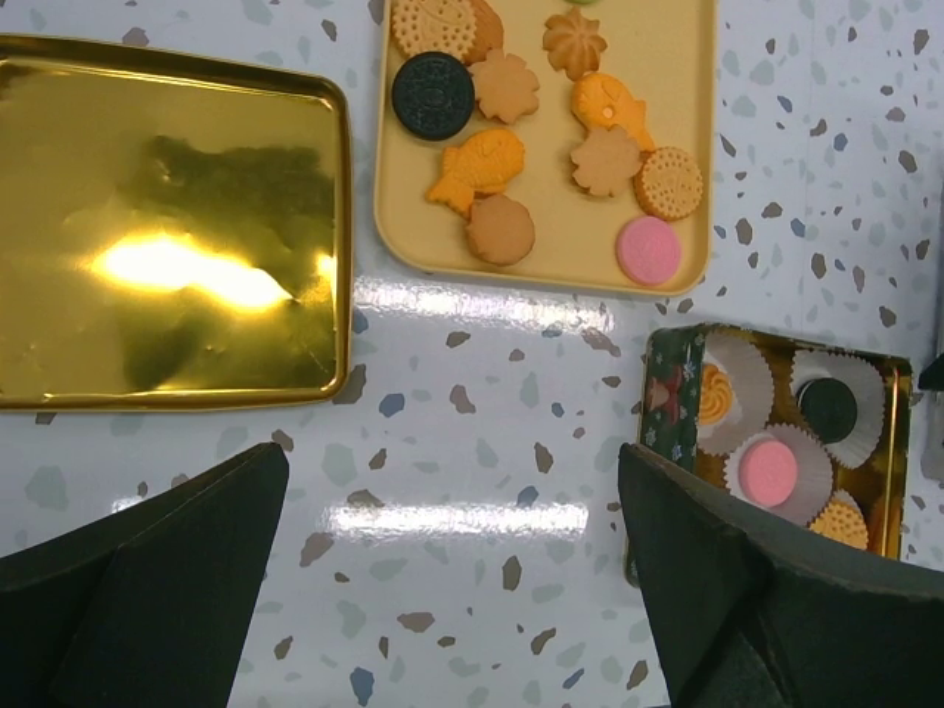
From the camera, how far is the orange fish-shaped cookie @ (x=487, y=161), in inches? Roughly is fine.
Looks like 13 in.
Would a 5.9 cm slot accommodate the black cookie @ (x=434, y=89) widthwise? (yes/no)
Yes
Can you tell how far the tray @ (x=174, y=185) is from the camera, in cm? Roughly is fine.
Somewhere near 29 cm.
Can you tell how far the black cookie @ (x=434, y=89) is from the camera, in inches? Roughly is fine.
12 in, roughly.
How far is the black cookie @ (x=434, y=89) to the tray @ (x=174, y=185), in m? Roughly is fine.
Close to 0.15 m.
